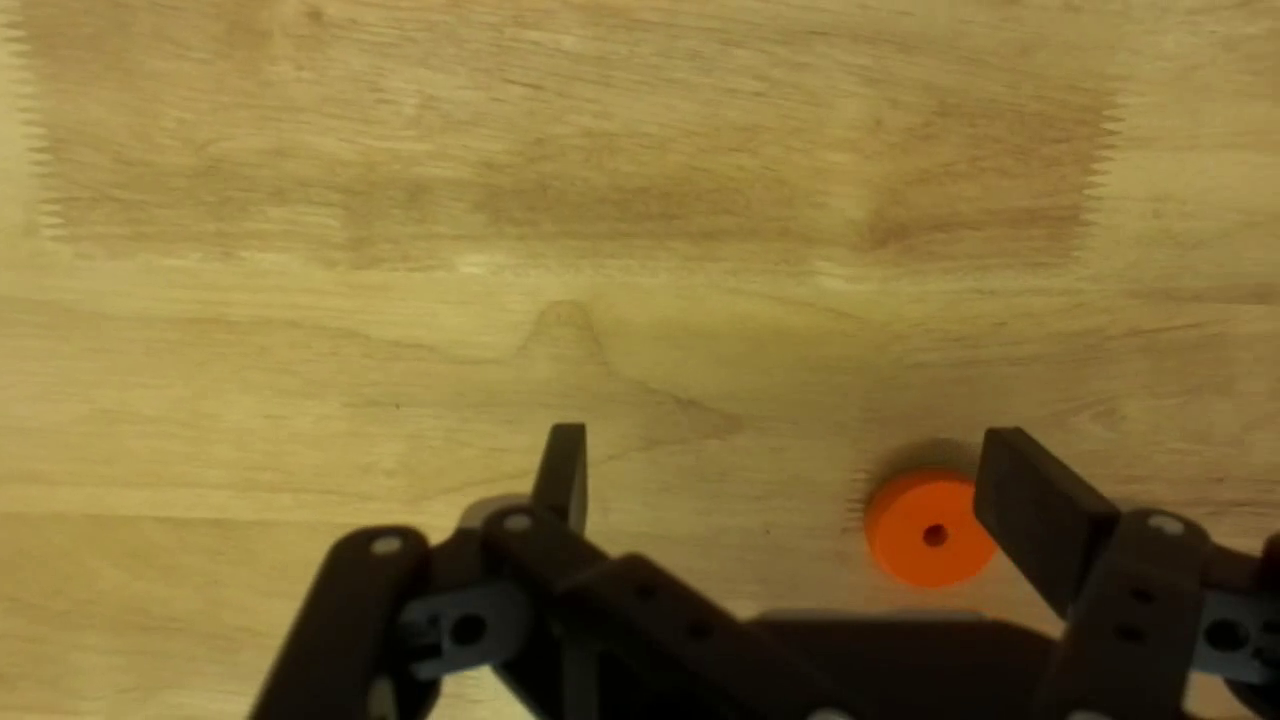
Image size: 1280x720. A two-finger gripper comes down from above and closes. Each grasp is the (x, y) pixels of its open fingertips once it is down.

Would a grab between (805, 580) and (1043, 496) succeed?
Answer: Yes

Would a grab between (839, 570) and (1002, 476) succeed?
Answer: Yes

